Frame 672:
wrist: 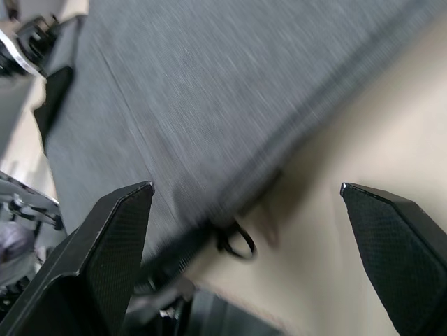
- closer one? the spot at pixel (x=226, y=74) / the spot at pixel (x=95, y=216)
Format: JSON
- {"answer": "spot at pixel (x=95, y=216)"}
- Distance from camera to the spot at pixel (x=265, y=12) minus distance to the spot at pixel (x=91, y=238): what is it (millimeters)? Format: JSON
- {"answer_mm": 36}
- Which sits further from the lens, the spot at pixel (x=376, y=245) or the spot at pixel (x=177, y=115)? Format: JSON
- {"answer": "spot at pixel (x=177, y=115)"}
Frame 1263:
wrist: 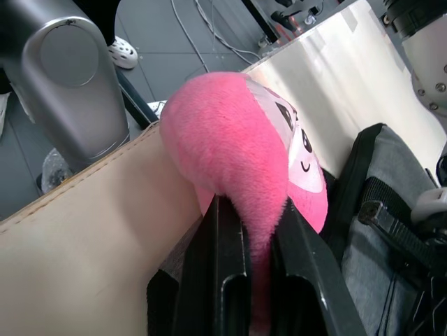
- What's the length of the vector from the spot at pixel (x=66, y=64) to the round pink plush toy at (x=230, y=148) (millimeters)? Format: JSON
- {"answer_mm": 268}
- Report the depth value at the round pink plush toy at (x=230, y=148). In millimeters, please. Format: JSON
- {"answer_mm": 74}
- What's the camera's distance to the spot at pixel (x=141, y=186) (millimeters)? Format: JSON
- {"answer_mm": 96}
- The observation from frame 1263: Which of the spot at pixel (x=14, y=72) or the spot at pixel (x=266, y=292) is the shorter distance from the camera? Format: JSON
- {"answer": "spot at pixel (x=266, y=292)"}
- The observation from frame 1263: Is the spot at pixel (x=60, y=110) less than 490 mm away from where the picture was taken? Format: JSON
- {"answer": true}
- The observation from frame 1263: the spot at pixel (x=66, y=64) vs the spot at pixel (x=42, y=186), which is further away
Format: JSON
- {"answer": "spot at pixel (x=42, y=186)"}
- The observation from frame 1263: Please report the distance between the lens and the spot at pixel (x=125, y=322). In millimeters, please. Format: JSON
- {"answer_mm": 81}
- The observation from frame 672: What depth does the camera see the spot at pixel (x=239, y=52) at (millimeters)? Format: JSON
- {"answer_mm": 103}
